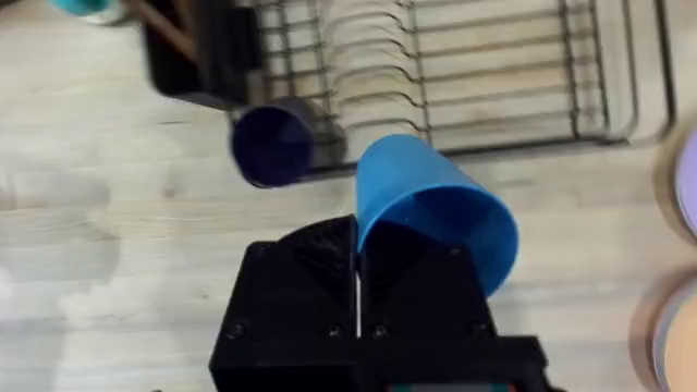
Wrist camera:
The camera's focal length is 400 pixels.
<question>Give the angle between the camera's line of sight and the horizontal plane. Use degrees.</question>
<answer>85</answer>
